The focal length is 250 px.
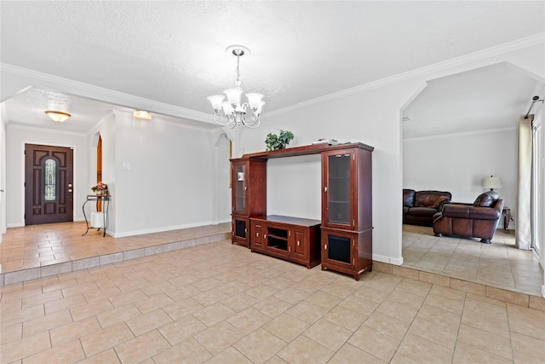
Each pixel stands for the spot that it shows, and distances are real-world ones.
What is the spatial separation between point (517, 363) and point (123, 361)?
266 cm

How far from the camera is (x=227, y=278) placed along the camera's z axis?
320 centimetres

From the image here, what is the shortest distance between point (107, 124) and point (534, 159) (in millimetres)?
7836

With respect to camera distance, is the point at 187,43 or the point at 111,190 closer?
the point at 187,43

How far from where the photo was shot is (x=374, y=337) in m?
2.00

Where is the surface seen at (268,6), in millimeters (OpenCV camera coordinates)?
(-30, -1358, 1959)

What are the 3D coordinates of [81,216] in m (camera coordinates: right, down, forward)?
(-5.32, 0.95, 7.04)

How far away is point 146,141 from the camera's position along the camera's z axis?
207 inches

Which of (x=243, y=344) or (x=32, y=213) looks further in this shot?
(x=32, y=213)

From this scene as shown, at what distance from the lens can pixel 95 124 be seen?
592 cm

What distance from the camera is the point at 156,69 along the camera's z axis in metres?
3.02

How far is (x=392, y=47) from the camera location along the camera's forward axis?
2.58 metres

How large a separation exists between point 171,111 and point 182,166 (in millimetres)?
1710

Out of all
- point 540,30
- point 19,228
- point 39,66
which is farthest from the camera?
point 19,228

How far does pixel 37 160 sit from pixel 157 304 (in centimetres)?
644

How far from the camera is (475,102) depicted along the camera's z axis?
430cm

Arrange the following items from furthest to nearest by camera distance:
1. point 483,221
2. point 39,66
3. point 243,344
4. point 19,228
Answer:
point 19,228 → point 483,221 → point 39,66 → point 243,344

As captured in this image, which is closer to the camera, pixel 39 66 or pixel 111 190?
pixel 39 66

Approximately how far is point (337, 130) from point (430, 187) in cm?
501

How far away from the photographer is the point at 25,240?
4637 millimetres

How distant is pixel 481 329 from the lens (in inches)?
82.7

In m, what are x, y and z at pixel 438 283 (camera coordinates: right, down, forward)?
(1.95, 1.19, 2.98)

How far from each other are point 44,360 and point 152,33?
2667mm
